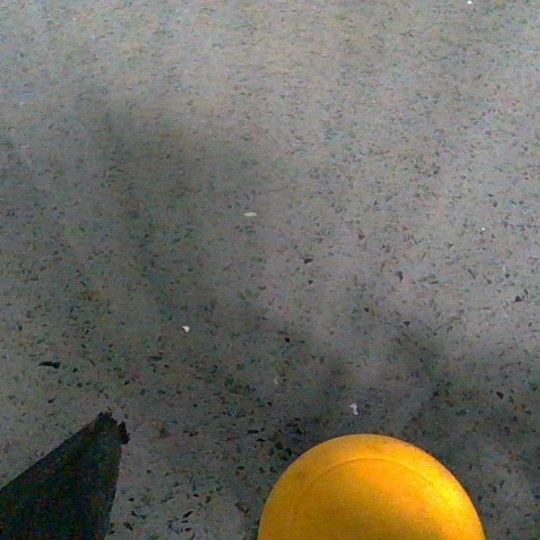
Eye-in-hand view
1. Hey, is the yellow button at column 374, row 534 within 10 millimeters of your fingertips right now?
No.
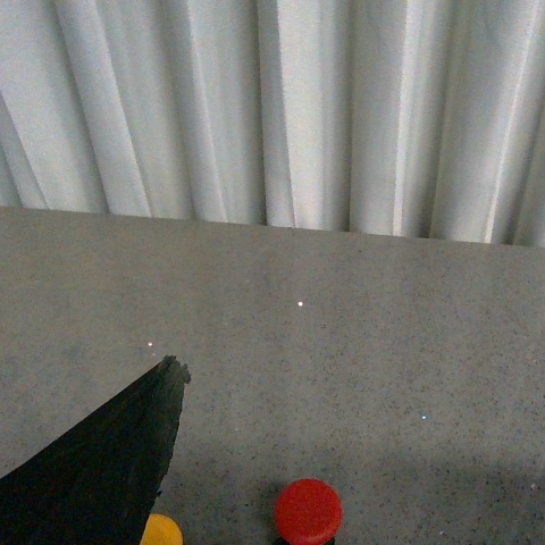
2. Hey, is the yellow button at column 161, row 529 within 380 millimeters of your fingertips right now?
Yes.
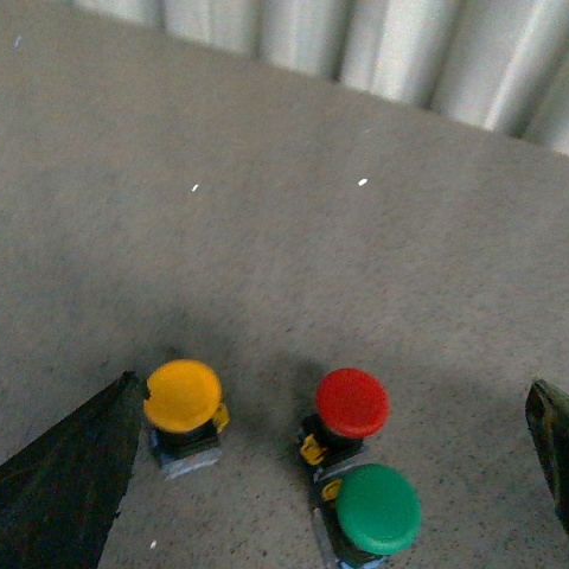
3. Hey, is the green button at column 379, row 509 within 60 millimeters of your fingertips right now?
No.
